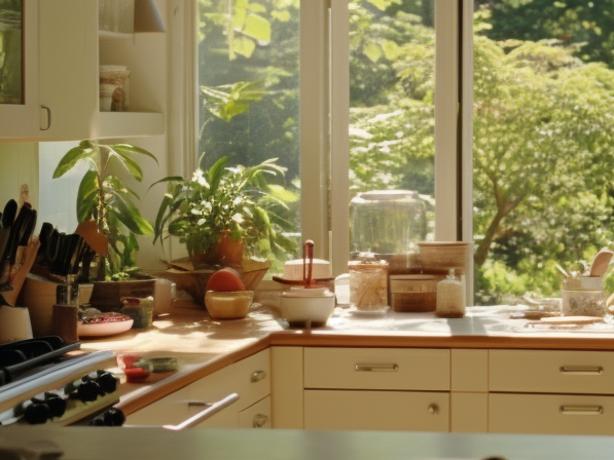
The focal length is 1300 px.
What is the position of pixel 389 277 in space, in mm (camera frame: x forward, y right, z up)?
(4533, 287, -167)

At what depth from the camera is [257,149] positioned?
4.80 metres

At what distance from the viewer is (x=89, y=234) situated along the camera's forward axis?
157 inches

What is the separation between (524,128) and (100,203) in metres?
5.42

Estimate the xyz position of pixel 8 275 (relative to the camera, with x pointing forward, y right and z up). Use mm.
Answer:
(3511, -771, -118)

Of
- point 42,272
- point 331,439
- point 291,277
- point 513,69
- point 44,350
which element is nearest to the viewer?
point 331,439

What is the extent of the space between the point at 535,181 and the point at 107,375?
6686mm

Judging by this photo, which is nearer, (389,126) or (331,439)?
(331,439)

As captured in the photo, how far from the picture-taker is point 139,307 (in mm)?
4110

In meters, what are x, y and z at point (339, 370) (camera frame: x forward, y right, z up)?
(4.07, 0.10, -0.44)

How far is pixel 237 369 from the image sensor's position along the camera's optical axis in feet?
12.4

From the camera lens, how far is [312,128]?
15.4ft

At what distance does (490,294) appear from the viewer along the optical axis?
9363mm

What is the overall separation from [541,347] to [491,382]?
19 centimetres

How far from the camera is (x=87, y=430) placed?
210 centimetres

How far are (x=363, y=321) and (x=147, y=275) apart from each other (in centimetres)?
85

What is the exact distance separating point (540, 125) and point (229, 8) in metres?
5.46

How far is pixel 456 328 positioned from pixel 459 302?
243 millimetres

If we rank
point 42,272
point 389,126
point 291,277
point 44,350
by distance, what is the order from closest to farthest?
point 44,350
point 42,272
point 291,277
point 389,126

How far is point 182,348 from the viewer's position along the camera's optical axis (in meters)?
3.74

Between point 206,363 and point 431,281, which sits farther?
point 431,281

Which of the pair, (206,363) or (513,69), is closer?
(206,363)

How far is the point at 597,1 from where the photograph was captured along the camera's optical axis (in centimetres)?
958
